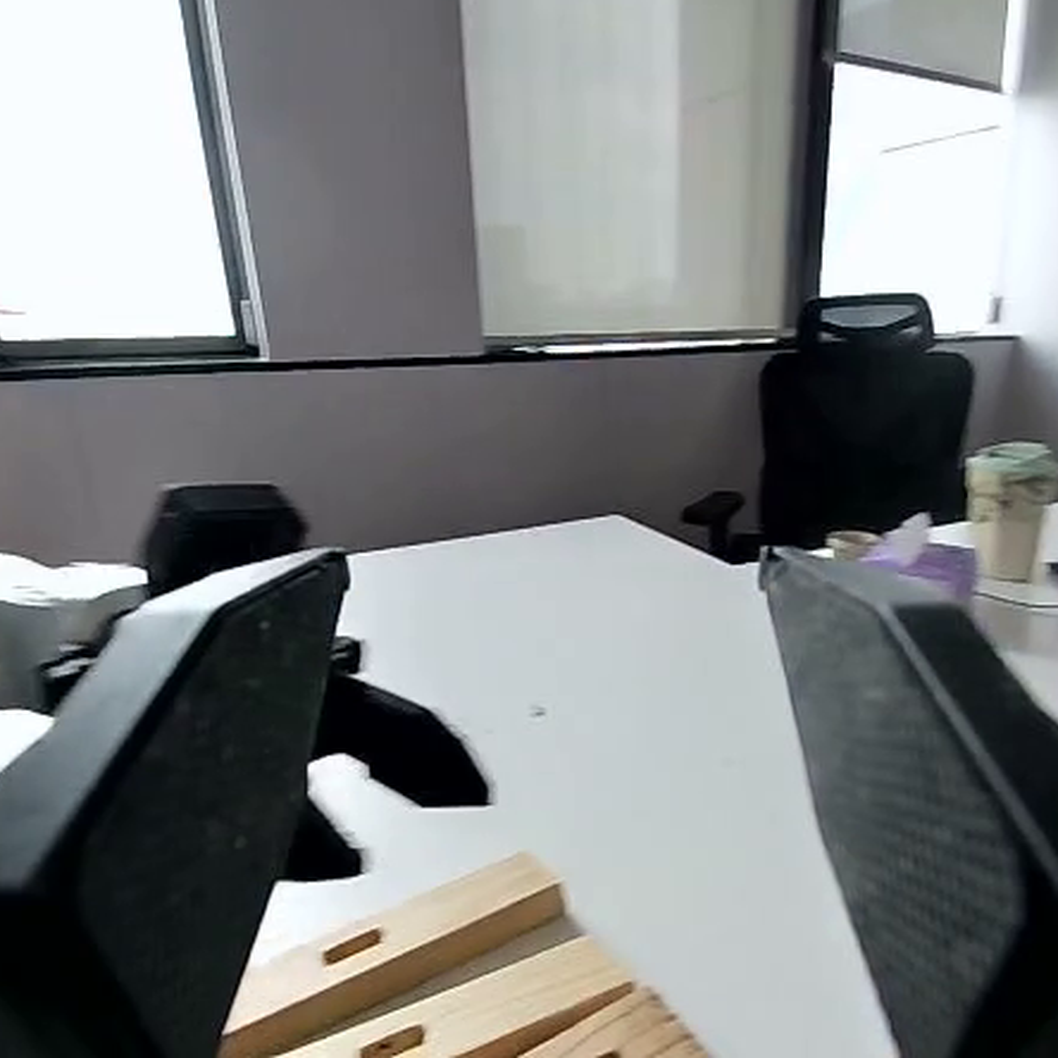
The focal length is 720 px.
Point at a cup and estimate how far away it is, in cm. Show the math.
Location: (1013, 475)
Opposite edges: (1013, 444), (1013, 580)
Apparent size = 580 − 444 = 136 px
Physical size ≈ 14.9 cm
Depth = focal length × physical size / apparent size = 720 × 14.9 / 136 = 78.9 cm
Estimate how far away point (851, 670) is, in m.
0.077
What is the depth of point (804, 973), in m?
0.346
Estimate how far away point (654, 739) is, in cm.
52.8
